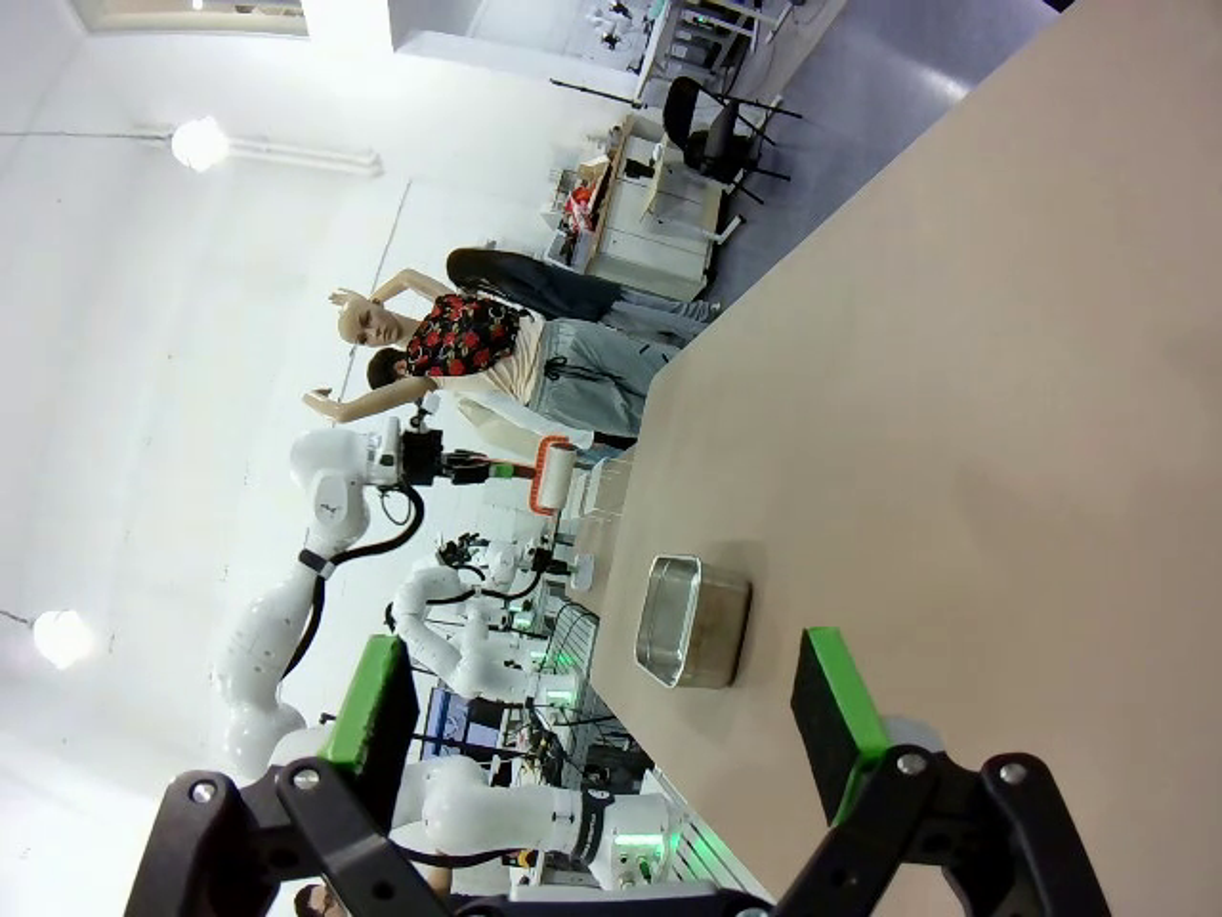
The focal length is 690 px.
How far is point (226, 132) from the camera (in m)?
3.77
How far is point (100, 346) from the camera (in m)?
3.60
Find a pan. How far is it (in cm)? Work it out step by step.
Pixel: (692, 619)
Edges: (680, 687), (705, 563)
Span in the image = √((705 - 680)² + (687 - 563)²) = 126 px
Physical span ≈ 11.5 cm
Depth = focal length × physical span / span in the image = 690 × 11.5 / 126 = 63.0 cm
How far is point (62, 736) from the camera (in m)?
3.32
